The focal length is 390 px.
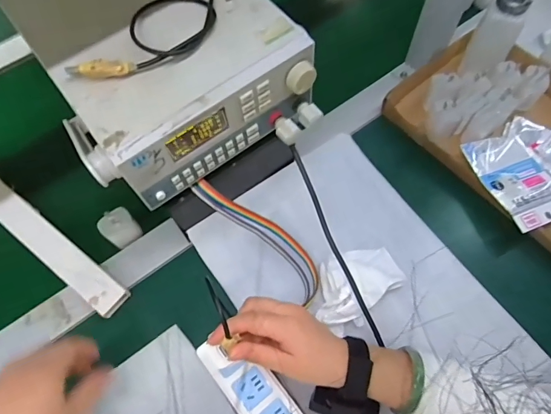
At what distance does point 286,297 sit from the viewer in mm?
477

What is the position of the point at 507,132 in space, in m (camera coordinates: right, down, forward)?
(0.328, -0.102, 0.550)

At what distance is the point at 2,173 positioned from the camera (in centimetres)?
56.5

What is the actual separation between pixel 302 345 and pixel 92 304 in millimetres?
267

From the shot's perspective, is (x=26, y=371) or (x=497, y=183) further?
(x=497, y=183)

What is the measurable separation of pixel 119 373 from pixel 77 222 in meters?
0.245

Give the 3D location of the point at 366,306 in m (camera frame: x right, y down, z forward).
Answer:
(0.105, 0.116, 0.437)

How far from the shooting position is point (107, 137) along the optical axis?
1.109 feet

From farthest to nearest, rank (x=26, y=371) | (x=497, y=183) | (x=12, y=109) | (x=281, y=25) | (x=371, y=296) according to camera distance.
(x=12, y=109)
(x=497, y=183)
(x=371, y=296)
(x=281, y=25)
(x=26, y=371)

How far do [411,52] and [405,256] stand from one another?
1.064 ft

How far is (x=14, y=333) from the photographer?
467 millimetres

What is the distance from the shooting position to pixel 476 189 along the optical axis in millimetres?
513

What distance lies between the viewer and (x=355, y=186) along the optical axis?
53.0 cm

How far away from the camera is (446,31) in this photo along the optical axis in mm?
559

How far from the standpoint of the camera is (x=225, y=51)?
37.2 cm

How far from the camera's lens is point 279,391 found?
15.70 inches

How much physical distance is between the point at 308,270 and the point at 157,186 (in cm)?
20.5

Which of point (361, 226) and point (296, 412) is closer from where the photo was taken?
point (296, 412)

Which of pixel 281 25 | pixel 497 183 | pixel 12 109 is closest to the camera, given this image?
pixel 281 25

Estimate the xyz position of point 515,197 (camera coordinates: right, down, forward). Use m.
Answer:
(0.303, -0.010, 0.486)

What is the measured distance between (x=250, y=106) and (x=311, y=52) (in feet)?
0.255

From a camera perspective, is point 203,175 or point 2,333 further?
point 2,333

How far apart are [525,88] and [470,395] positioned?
1.350 feet
